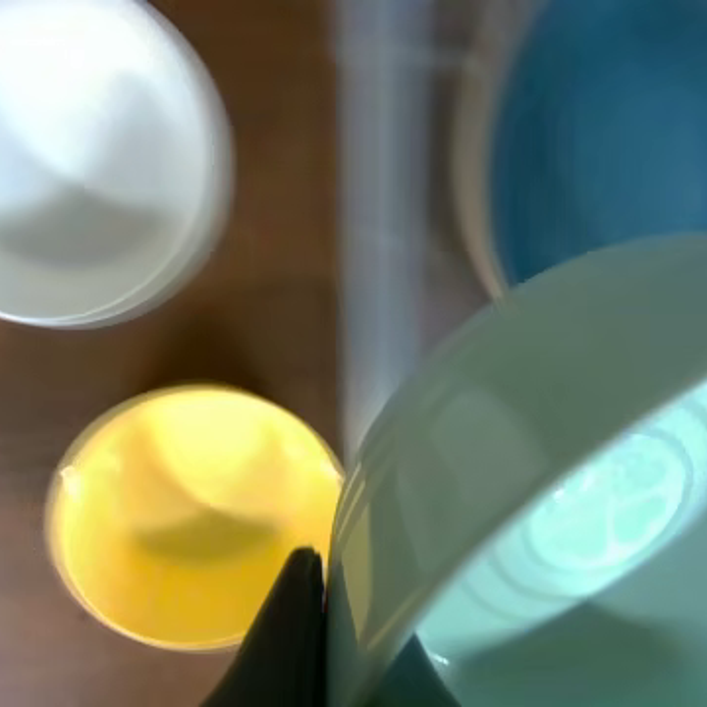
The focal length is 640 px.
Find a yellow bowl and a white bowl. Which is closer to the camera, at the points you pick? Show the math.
Yellow bowl: at (199, 478), depth ≈ 30.6 cm
White bowl: at (28, 120), depth ≈ 25.2 cm
Comparison: 25.2 < 30.6
Closer to the camera: white bowl
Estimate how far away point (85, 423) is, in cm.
28.9
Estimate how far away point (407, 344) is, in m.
0.31
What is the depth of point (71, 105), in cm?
25.4
